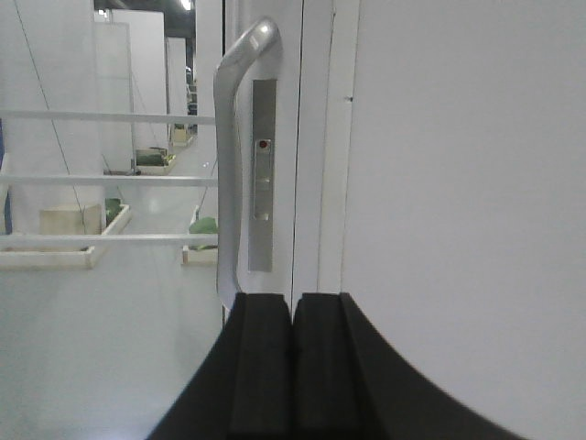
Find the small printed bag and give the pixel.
I can't find the small printed bag in this picture.
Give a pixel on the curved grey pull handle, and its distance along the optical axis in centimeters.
(228, 165), 46.1 cm
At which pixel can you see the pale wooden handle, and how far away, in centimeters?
I can't see the pale wooden handle here.
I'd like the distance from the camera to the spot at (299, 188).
From the viewpoint of this photo, the spot at (299, 188) is 51.2 cm away.
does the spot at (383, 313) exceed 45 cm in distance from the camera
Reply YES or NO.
YES
